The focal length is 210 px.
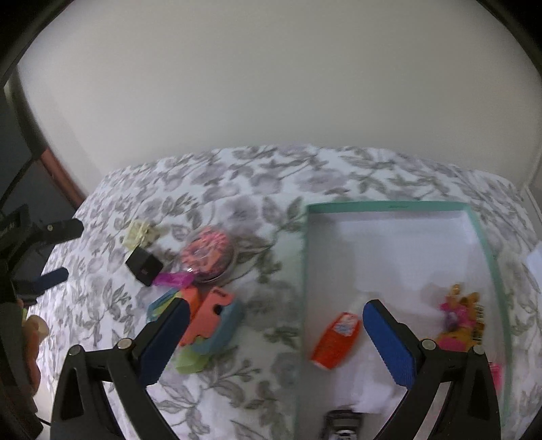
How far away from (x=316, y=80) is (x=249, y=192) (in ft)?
0.762

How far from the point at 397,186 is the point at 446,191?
0.093 meters

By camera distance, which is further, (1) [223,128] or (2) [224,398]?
(1) [223,128]

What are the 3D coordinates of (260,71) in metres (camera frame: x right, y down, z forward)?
(-0.026, -0.301, 0.287)

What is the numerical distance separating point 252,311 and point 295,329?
1.93 inches

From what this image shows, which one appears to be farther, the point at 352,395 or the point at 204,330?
the point at 204,330

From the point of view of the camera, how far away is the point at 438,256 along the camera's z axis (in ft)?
0.612

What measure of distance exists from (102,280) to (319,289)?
0.358 m

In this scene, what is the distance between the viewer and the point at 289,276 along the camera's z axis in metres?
0.219

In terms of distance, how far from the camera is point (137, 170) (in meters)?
0.497

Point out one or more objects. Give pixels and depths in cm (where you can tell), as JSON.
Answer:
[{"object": "floral bed", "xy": [237, 176], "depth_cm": 34.6}, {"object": "teal tray", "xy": [488, 247]}]

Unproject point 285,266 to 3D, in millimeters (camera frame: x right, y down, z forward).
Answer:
(12, 31, 227)

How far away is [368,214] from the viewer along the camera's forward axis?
23.0 cm

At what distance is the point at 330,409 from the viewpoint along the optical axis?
131 mm

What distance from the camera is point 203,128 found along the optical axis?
412mm

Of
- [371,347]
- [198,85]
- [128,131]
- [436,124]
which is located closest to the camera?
[371,347]

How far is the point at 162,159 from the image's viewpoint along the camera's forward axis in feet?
1.592

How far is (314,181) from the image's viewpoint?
11.71 inches
